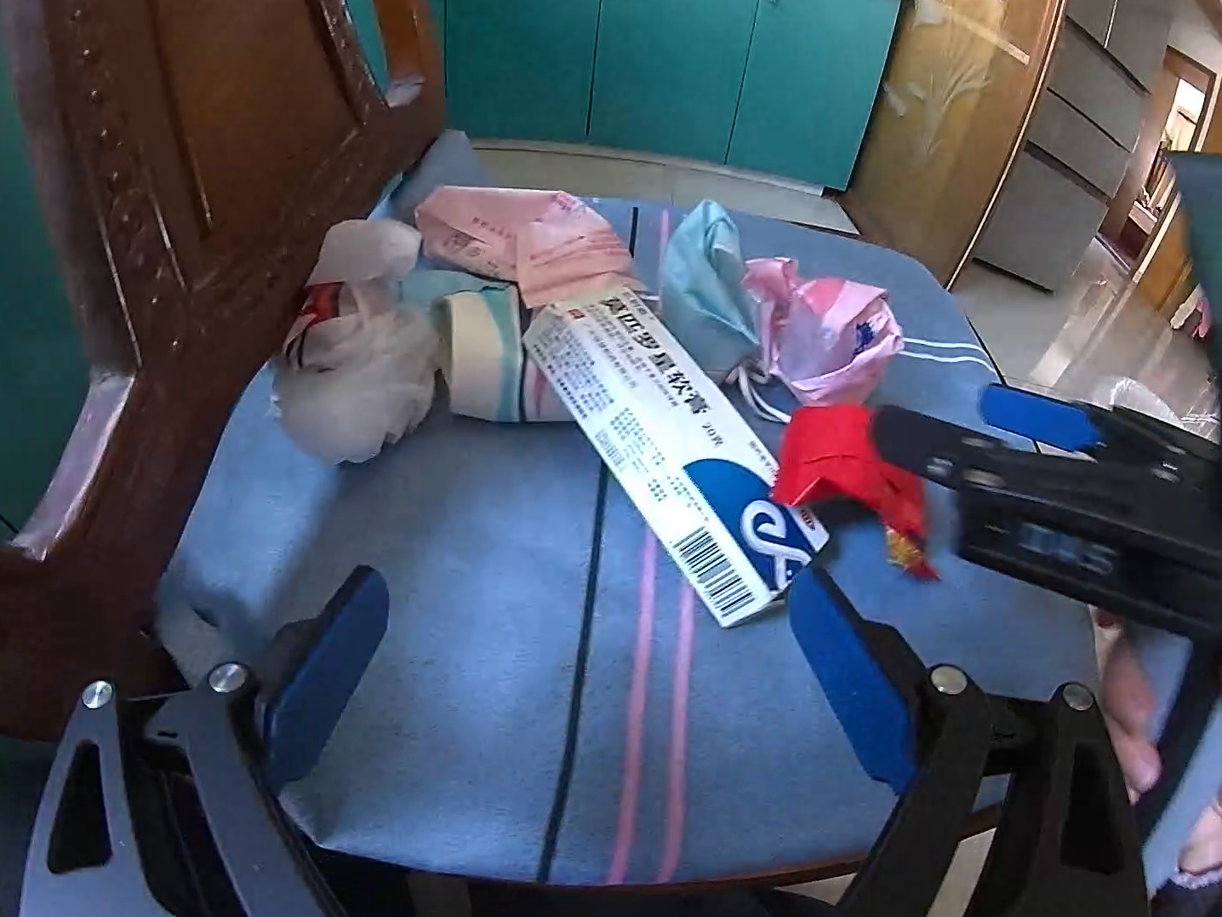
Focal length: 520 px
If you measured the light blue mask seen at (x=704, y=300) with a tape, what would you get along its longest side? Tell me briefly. close to 7.9 cm
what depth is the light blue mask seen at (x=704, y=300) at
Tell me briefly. Its depth is about 22.9 cm.
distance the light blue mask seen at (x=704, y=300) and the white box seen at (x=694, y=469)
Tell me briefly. roughly 9.0 cm
